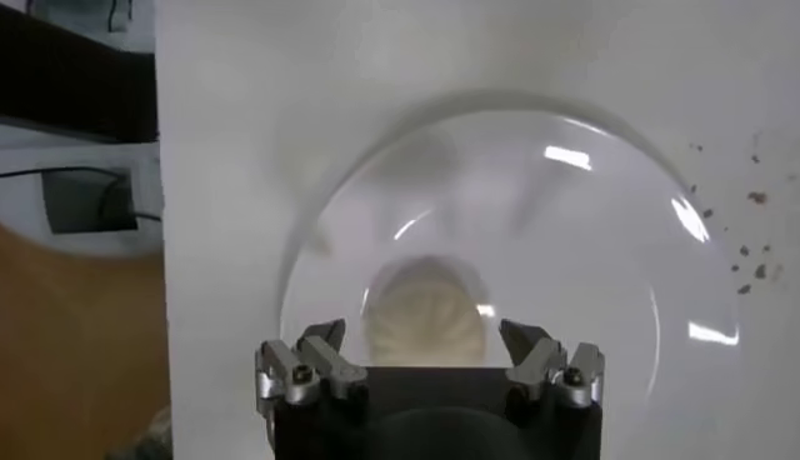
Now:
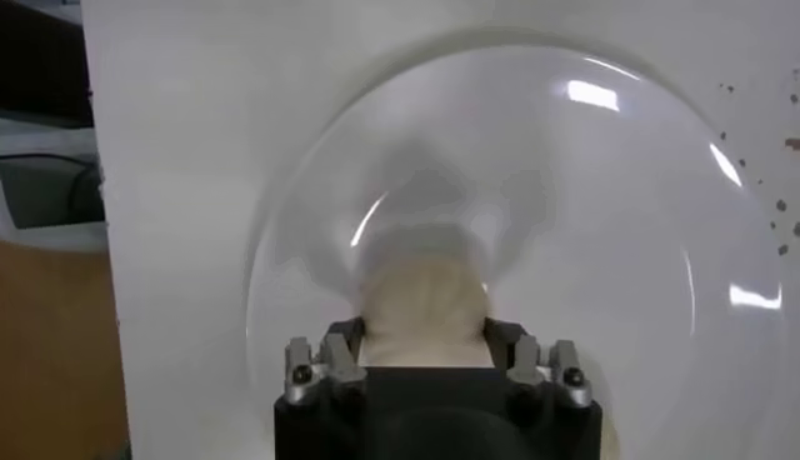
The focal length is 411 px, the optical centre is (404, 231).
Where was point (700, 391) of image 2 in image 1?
[665, 413]
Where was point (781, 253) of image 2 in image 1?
[742, 292]
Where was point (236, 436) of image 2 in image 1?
[259, 431]
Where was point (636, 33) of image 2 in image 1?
[616, 100]
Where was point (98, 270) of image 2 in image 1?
[119, 275]
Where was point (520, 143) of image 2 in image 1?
[513, 190]
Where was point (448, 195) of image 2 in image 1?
[450, 232]
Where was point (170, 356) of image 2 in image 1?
[207, 359]
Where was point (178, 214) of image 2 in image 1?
[221, 238]
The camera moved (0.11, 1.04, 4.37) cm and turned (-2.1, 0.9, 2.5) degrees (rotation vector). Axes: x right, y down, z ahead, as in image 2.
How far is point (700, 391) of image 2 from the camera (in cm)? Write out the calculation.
Same point in image 1: (665, 413)
Lens distortion: small
Without the rotation = (665, 413) rotated by (2.1, -0.9, -2.5) degrees = (659, 383)
Shift in x = 659 − 700 = -41 px
Pixels from centre = 659 − 404 = 255 px
Depth = (focal length × move right − pixels from centre × move ahead) ÷ shift = (411 × 0.11 − 255 × 4.37) ÷ (-41) = (45.21 − 1114.35) ÷ (-41) = -1069.14 ÷ (-41) = 26.1 cm
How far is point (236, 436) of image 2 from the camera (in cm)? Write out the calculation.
Same point in image 1: (259, 431)
Lens distortion: small
Without the rotation = (259, 431) rotated by (2.1, -0.9, -2.5) degrees = (263, 420)
Shift in x = 263 − 236 = 27 px
Pixels from centre = 263 − 404 = -141 px
Depth = (focal length × move right − pixels from centre × move ahead) ÷ shift = (411 × 0.11 − (-141) × 4.37) ÷ 27 = (45.21 − (-616.17)) ÷ 27 = 661.38 ÷ 27 = 24.5 cm
